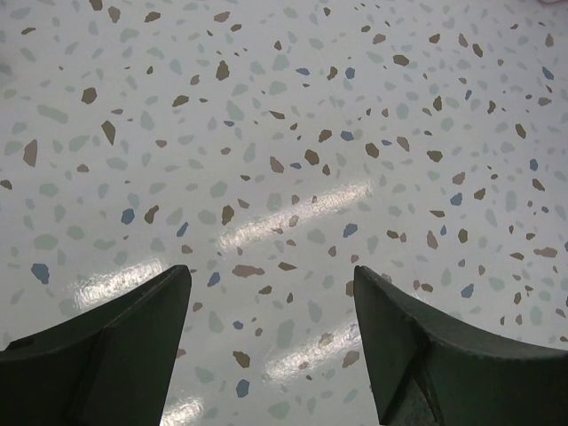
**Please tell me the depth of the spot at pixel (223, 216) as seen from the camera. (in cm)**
34.7 centimetres

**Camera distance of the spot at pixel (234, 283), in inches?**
13.2 inches

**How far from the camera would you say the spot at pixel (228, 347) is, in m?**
0.323 metres

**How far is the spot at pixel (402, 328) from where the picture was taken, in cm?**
8.8 centimetres

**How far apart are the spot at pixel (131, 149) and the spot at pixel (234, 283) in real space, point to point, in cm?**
17.0 centimetres

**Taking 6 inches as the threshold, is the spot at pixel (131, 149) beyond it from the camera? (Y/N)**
Y

